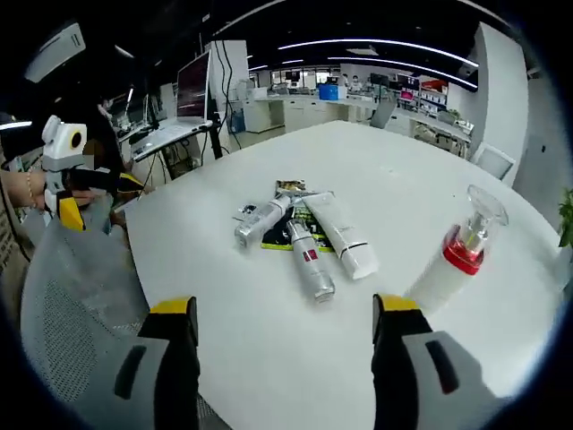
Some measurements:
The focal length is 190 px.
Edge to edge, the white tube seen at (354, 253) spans 4.0 centimeters.
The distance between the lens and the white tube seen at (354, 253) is 22.0 centimeters.
